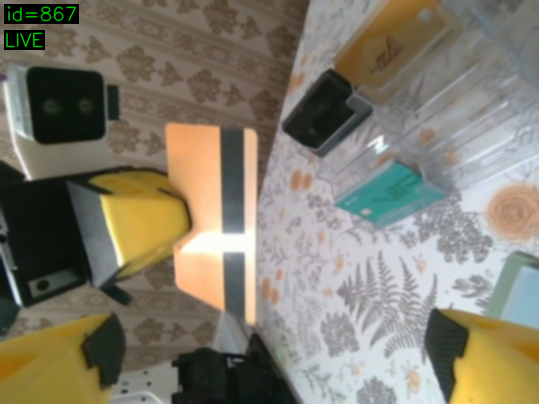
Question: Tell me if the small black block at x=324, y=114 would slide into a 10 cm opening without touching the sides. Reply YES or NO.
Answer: YES

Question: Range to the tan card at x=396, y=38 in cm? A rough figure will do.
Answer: approximately 25 cm

